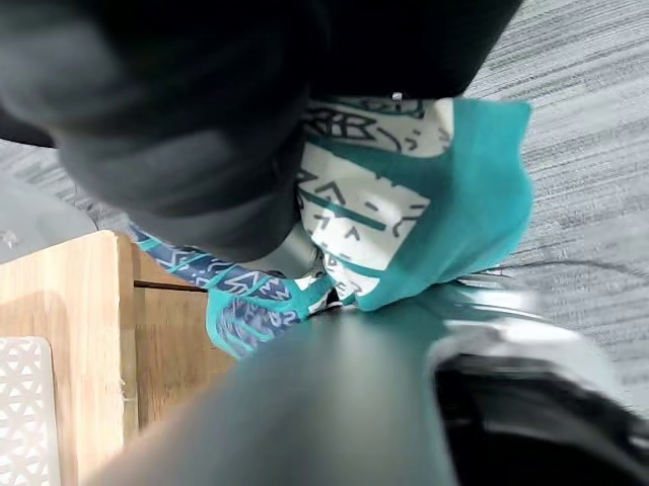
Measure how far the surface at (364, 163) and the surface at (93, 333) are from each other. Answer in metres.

approximately 0.291 m

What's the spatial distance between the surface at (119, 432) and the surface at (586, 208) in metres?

approximately 0.778 m

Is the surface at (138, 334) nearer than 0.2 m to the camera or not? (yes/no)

no

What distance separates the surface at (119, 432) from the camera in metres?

approximately 0.241 m

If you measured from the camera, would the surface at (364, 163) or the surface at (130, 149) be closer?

the surface at (130, 149)

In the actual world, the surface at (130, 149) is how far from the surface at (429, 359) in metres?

approximately 0.080 m

